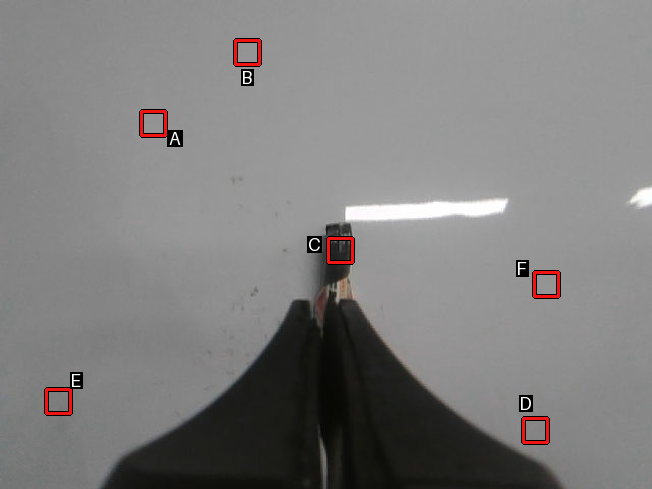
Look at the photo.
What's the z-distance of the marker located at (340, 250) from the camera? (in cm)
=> 37.4 centimetres.
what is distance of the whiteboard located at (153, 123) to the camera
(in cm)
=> 39.3 centimetres.
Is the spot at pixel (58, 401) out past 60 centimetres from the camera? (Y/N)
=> N.
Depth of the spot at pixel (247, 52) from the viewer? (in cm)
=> 39.6 centimetres.
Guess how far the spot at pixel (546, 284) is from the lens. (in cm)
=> 40.2 centimetres.
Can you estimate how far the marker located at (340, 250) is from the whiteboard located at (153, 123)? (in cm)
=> 17.7 centimetres.
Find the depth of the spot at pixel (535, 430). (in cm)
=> 40.0 centimetres.
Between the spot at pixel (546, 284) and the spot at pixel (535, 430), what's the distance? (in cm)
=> 11.6 centimetres.
